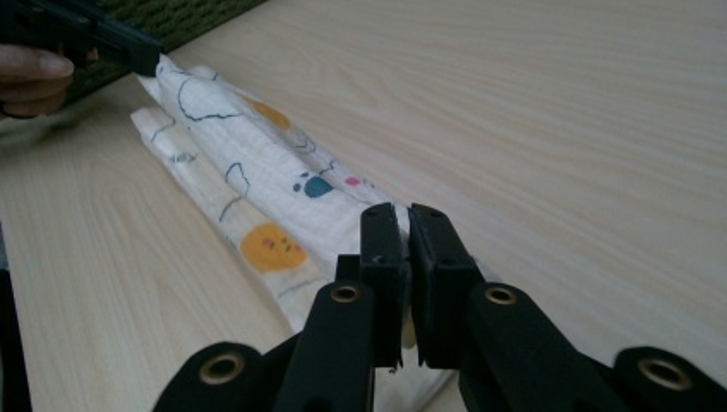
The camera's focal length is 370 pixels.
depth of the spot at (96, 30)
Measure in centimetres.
25.1 cm
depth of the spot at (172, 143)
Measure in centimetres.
25.7 cm
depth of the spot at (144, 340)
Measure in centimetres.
17.3 cm
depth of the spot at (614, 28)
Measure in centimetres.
25.8 cm
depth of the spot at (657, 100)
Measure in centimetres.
20.5 cm
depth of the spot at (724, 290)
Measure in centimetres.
13.6 cm
